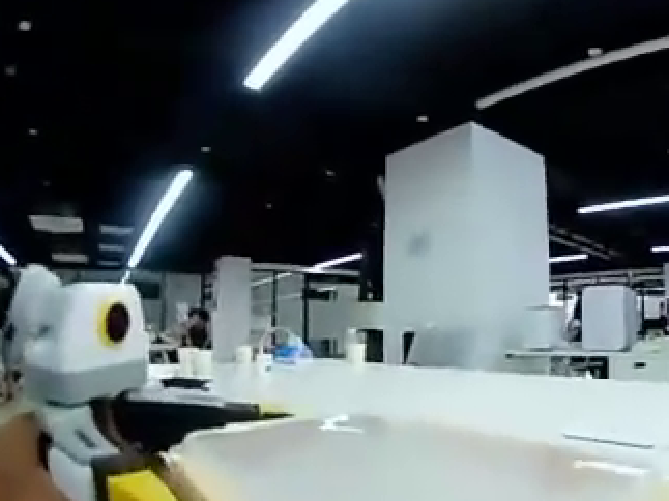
What's the front-to-back distance from point (535, 162) to point (591, 268), relative to the camera?
Point (591, 268) sits 0.83 m further back.

What's the front-to-back distance from point (597, 367) to point (187, 164), relative to the camera?
Point (187, 164) sits 2.25 m further back.

What's the front-to-back distance from point (363, 75) to point (326, 274), relative to the camera?
Point (326, 274) sits 2.53 m further back.

